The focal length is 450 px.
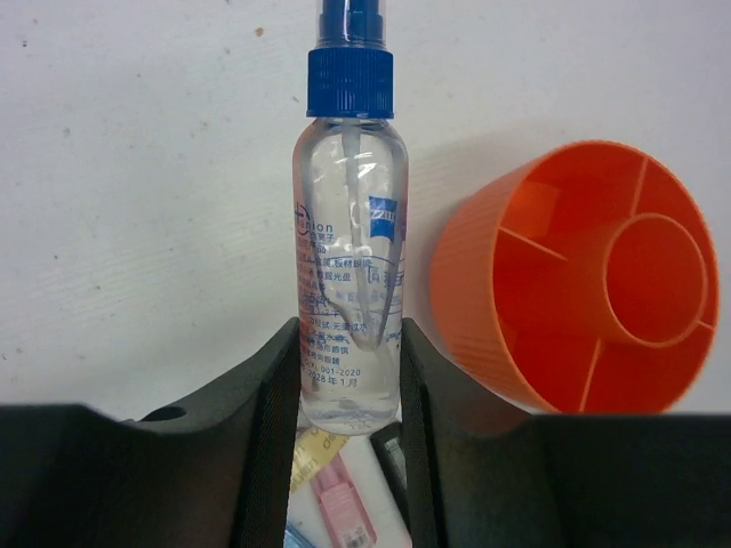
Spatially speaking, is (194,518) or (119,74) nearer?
(194,518)

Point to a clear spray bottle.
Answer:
[348,228]

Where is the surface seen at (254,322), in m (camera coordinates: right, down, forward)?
(-0.074, 0.028, 0.278)

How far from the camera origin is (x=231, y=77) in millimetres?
278

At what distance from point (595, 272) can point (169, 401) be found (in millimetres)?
243

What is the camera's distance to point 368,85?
0.358 feet

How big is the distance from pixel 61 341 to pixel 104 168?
10.3 cm

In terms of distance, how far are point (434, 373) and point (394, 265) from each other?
0.036 metres

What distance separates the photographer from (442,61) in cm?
31.4

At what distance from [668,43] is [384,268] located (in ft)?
1.287

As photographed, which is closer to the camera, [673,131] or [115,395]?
[115,395]

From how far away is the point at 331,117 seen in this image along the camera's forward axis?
110 millimetres

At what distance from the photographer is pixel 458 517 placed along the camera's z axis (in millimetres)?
65

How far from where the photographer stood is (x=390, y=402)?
0.132m

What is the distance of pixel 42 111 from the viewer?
25.2cm

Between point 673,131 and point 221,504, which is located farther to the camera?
point 673,131

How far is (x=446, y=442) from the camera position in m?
0.064

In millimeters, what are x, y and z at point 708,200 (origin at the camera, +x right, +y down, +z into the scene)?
(282, -65, 370)
